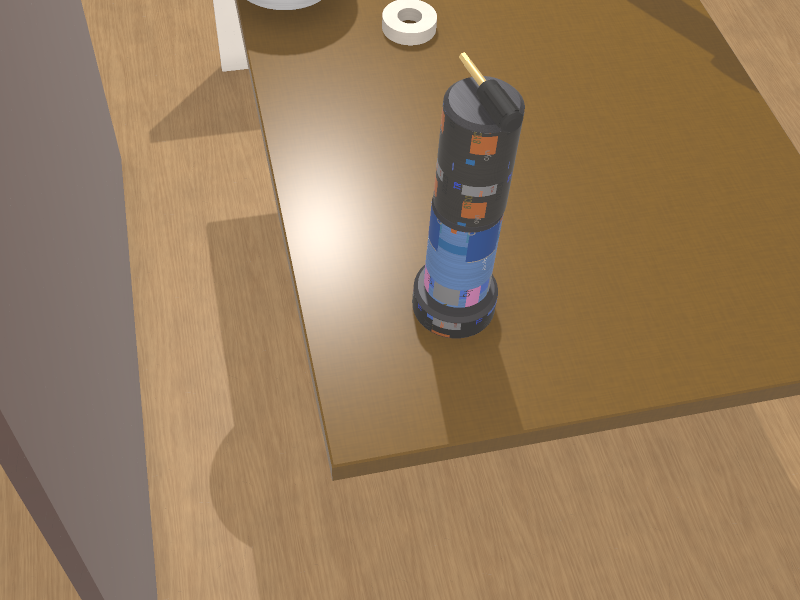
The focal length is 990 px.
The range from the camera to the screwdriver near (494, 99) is 30.1 inches.
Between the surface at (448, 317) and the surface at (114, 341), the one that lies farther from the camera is the surface at (114, 341).
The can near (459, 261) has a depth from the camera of 35.8 inches.
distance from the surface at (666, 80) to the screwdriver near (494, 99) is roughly 22.0 inches
